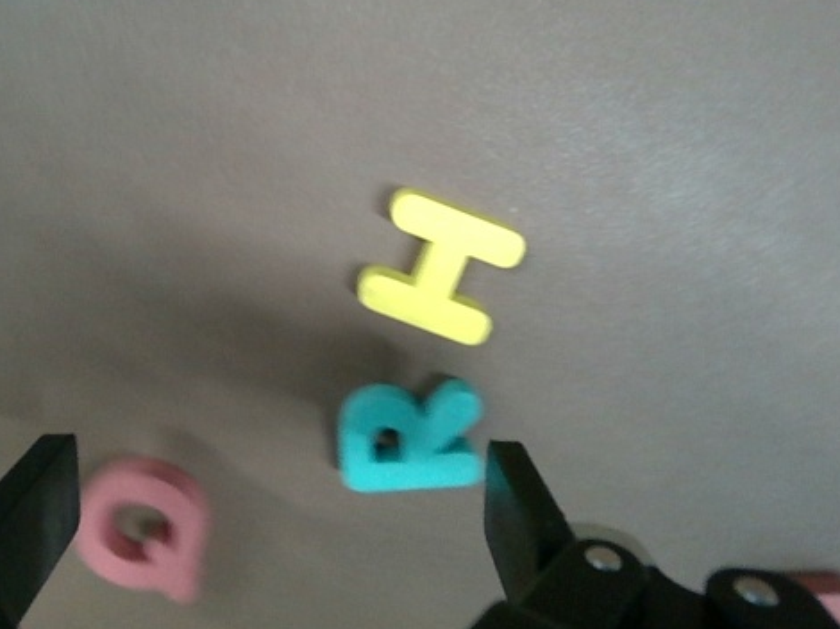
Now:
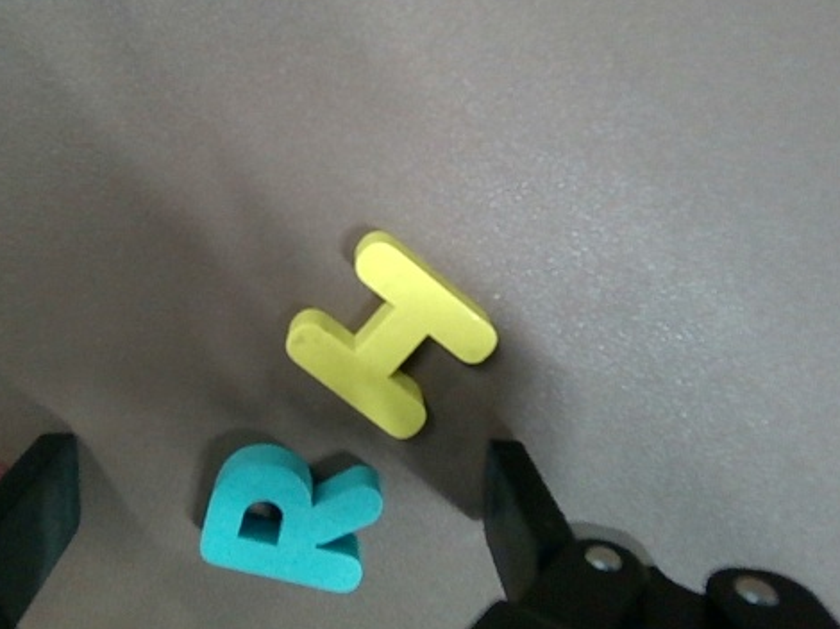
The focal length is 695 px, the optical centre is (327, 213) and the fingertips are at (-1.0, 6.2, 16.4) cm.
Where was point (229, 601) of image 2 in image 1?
[383, 519]
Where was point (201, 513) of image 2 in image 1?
[336, 452]
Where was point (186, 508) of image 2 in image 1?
[324, 454]
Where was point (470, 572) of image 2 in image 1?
[574, 442]
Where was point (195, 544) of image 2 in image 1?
[341, 478]
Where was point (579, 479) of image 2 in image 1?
[633, 335]
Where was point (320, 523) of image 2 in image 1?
[434, 433]
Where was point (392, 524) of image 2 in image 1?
[493, 416]
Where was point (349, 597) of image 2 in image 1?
[474, 487]
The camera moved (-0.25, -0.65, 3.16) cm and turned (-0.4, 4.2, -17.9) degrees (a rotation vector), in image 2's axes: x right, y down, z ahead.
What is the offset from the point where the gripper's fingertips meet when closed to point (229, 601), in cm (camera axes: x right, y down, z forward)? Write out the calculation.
Same point in image 1: (383, 519)
Lens distortion: small
Corrected for the turn = (383, 519) rotated by (0.4, -4.2, 17.9) degrees = (237, 508)
Shift in y = 508 − 601 = -93 px
Pixels from centre = 508 − 213 = 295 px
Depth = (focal length × move down − pixels from centre × move ahead) ÷ shift = (695 × (-0.65) − 295 × 3.16) ÷ (-93) = (-451.75 − 932.2) ÷ (-93) = -1383.95 ÷ (-93) = 14.9 cm
Right of the camera = (x − centre x) × depth ÷ focal length = (229 − 327) × 14.9 ÷ 695 = -2.1 cm
Down from the camera = (y − centre y) × depth ÷ focal length = (601 − 213) × 14.9 ÷ 695 = 8.3 cm
Offset = (right, down, depth) − fingertips = (-2.1, 8.3, 14.9) − (-1.0, 6.2, 16.4) = (-1.1, 2.1, -1.5) cm
Between the fingers? no
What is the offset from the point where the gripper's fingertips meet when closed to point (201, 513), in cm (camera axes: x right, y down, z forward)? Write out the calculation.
Same point in image 1: (336, 452)
Lens distortion: small
Corrected for the turn = (336, 452) rotated by (0.4, -4.2, 17.9) degrees = (212, 431)
Shift in y = 431 − 513 = -82 px
Pixels from centre = 431 − 213 = 218 px
Depth = (focal length × move down − pixels from centre × move ahead) ÷ shift = (695 × (-0.65) − 218 × 3.16) ÷ (-82) = (-451.75 − 688.88) ÷ (-82) = -1140.63 ÷ (-82) = 13.9 cm
Right of the camera = (x − centre x) × depth ÷ focal length = (201 − 327) × 13.9 ÷ 695 = -2.5 cm
Down from the camera = (y − centre y) × depth ÷ focal length = (513 − 213) × 13.9 ÷ 695 = 6.0 cm
Offset = (right, down, depth) − fingertips = (-2.5, 6.0, 13.9) − (-1.0, 6.2, 16.4) = (-1.5, -0.2, -2.5) cm
Between the fingers? maybe
